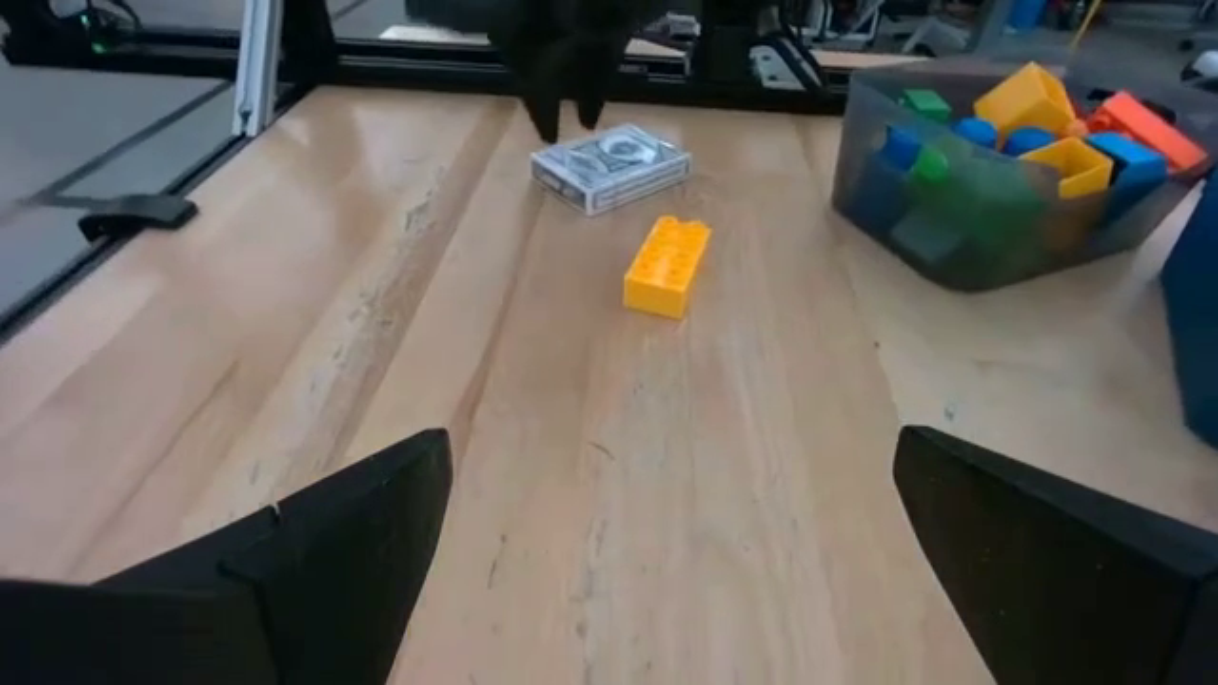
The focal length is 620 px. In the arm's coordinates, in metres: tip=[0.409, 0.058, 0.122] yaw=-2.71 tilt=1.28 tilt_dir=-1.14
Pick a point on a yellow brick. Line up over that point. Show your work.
Yellow brick: pixel (661, 273)
Spot straight below the gripper: below the picture
Offset right in the picture: about 0.015 m
Offset up in the picture: about 0.201 m
Picture right, in the arm's axes = (cos(yaw), sin(yaw)) = (cos(-2.71), sin(-2.71)) = (-0.908, -0.418)
Picture up, in the arm's axes = (-sin(yaw), cos(yaw)) = (0.418, -0.908)
Move = offset right * picture right + offset up * picture up = 0.015 * (-0.908, -0.418) + 0.201 * (0.418, -0.908) = (0.070, -0.189) m
New position = tip + move = (0.409, 0.058) + (0.070, -0.189) = (0.479, -0.131) m
Length of the move = sqrt(0.070^2 + (-0.189)^2) = 0.202 m
Lined up before moving (within 0.02 m)? 0.202 >= 0.02, so no
